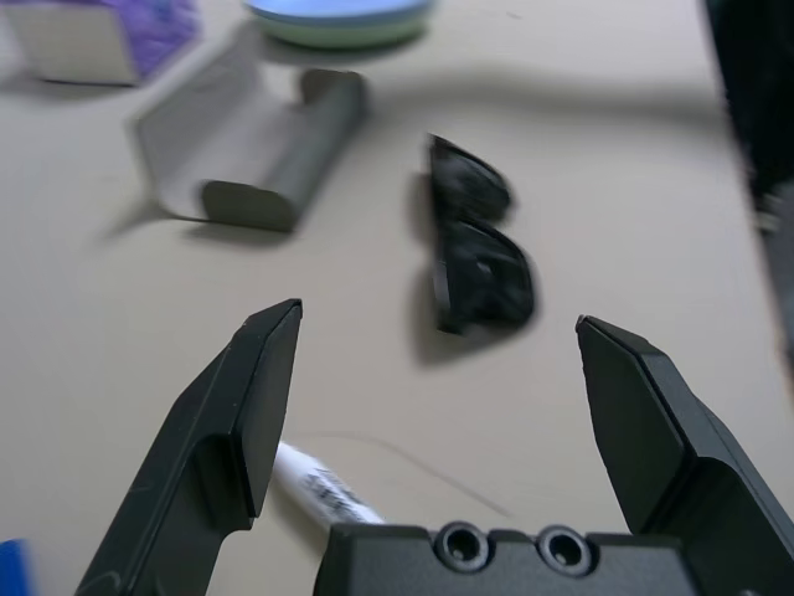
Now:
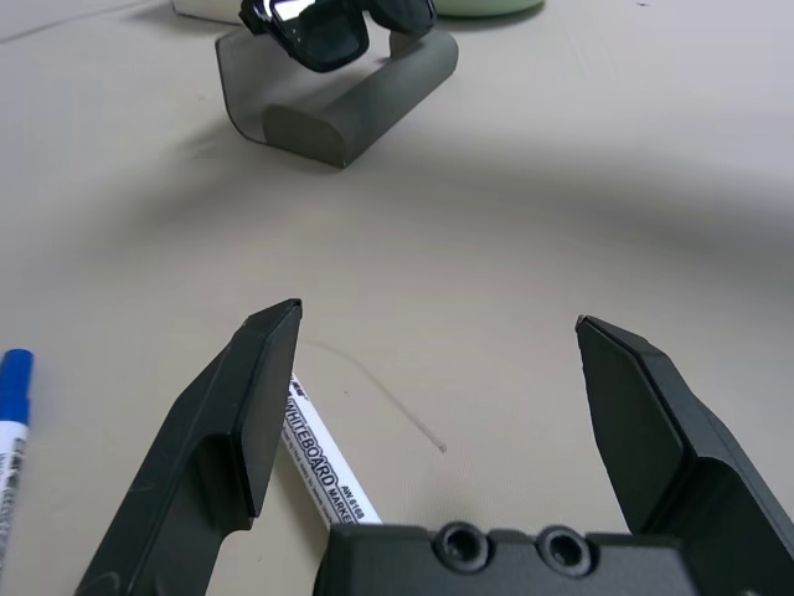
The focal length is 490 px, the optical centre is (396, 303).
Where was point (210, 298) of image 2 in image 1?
hidden
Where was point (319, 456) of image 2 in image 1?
hidden
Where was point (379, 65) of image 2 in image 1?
[290, 115]
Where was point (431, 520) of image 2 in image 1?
hidden
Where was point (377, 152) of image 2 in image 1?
[321, 210]
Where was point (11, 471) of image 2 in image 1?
out of view
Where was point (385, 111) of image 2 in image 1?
[319, 167]
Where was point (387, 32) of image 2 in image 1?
[286, 78]
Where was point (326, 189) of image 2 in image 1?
[284, 259]
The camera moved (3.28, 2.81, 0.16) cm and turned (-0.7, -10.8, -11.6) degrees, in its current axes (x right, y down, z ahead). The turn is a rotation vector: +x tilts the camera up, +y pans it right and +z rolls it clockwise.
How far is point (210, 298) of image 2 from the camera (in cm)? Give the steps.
Same point in image 1: hidden, so can't triangulate
Depth by eye ≈ 20.4 cm
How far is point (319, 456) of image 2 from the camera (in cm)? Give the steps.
Same point in image 1: hidden, so can't triangulate
Depth by eye ≈ 14.6 cm
